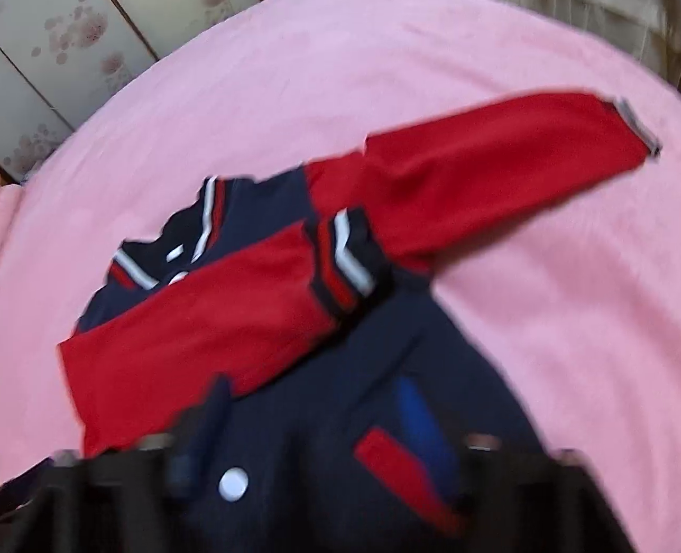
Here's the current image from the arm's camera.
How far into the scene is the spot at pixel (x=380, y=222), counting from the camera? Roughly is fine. 195 mm
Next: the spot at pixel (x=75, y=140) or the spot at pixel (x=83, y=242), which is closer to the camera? the spot at pixel (x=83, y=242)
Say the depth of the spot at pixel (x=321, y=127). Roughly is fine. 281 mm
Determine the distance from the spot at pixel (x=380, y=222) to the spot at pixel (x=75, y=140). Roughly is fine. 1260 mm
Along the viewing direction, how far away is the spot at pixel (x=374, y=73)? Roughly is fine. 309 mm
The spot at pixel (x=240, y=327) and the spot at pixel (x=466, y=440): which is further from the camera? the spot at pixel (x=240, y=327)
